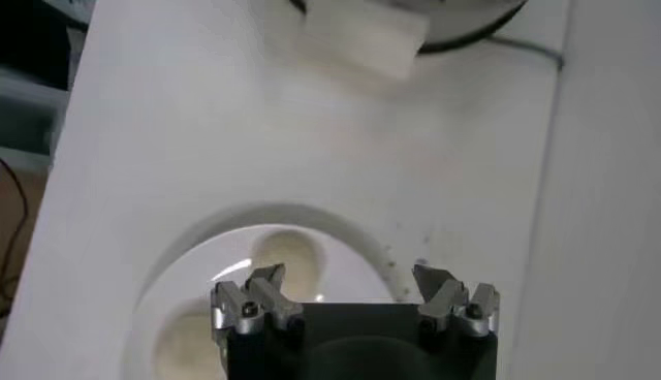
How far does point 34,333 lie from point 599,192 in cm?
64.6

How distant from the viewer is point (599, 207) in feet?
1.286

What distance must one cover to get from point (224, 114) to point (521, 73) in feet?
1.266

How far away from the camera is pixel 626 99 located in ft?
1.270

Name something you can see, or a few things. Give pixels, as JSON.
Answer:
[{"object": "baozi", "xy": [288, 258]}]

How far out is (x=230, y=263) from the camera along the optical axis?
0.379 m

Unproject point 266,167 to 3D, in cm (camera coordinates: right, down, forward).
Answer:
(-7.8, -2.8, 39.4)

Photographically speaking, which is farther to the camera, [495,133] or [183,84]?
[495,133]

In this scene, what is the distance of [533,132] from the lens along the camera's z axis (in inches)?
17.63

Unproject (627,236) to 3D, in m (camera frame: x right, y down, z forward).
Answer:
(0.310, 0.048, 0.355)

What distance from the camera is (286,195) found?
0.396 meters

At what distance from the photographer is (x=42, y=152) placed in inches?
32.40

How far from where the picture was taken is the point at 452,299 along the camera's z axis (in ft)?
0.541

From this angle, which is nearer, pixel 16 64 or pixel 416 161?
pixel 416 161

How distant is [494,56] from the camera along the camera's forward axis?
0.443 metres

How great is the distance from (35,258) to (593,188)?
63.6 centimetres

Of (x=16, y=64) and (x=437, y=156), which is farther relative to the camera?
(x=16, y=64)

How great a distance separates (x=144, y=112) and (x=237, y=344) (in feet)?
1.092
